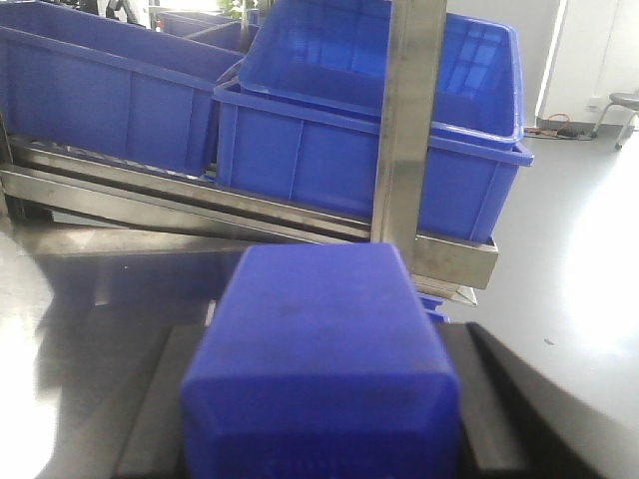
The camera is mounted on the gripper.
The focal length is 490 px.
Query: How far back from the lens is the spot at pixel (x=75, y=366) (cm)?
Result: 46.2 centimetres
Query: Distance of the spot at pixel (x=466, y=412) from the lens (cm)?
Result: 8.2 centimetres
Query: Straight-line distance, the spot at pixel (x=562, y=463) to the spot at pixel (x=75, y=366) (cm)?
Result: 48.3 centimetres
Query: Which sits further from the lens, the spot at pixel (x=296, y=190) or the spot at pixel (x=572, y=268)?
Result: The spot at pixel (x=572, y=268)
Query: Give me the range from the camera to the spot at pixel (x=377, y=421). (Unit: cm)
Result: 7.1 centimetres
Query: What is the true 3D distance from the spot at pixel (x=466, y=412) to the spot at pixel (x=377, y=421) (cm)?
Result: 1.9 centimetres
Query: Going by depth from the camera, is the spot at pixel (x=562, y=463) the nearer one relative to the spot at pixel (x=314, y=50)?
Result: Yep
Query: Measure the straight-line distance from the spot at pixel (x=572, y=268) to the spot at pixel (x=296, y=190). (Unit: cm)
Result: 180.7 centimetres
